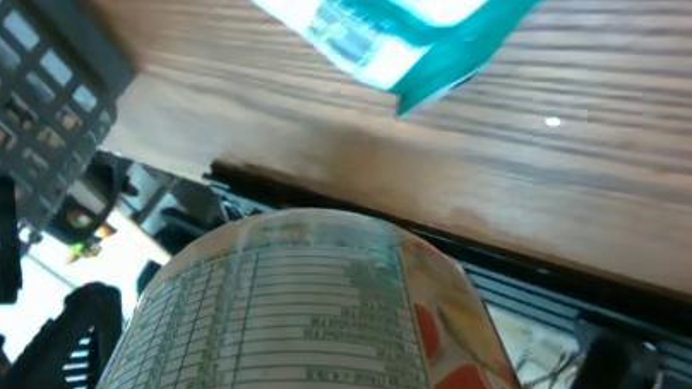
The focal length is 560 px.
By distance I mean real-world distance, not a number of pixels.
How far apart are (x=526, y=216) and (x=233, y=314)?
276mm

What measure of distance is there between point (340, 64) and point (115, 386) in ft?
0.66

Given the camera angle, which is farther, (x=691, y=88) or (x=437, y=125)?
(x=437, y=125)

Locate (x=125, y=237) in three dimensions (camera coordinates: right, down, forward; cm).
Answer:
(-92.5, 17.9, 226.5)

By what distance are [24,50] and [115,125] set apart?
0.891ft

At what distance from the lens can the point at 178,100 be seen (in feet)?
1.57

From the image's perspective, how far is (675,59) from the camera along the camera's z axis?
0.647ft

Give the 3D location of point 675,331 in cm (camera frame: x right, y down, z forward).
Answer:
(17.5, 7.3, 30.2)

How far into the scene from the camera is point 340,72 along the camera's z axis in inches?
12.30

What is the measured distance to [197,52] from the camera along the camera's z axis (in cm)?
38.8

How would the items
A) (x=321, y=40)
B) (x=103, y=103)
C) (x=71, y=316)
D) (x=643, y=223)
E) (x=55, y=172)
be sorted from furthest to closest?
(x=103, y=103) > (x=55, y=172) > (x=643, y=223) > (x=321, y=40) > (x=71, y=316)

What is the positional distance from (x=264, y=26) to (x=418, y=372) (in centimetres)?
28.0

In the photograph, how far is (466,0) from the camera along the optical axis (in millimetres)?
176

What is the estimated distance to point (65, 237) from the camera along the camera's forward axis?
5.677 ft

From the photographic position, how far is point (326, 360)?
0.220 ft

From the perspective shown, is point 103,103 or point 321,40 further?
point 103,103

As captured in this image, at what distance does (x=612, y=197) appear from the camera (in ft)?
0.89

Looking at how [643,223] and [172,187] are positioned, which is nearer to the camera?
[643,223]

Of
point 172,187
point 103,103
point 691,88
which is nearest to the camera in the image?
point 691,88

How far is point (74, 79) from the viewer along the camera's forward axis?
17.10 inches

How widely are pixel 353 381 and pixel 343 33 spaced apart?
183 millimetres

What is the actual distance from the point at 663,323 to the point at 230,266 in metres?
0.30

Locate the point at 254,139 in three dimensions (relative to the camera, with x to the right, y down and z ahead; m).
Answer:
(-0.076, -0.045, 0.457)
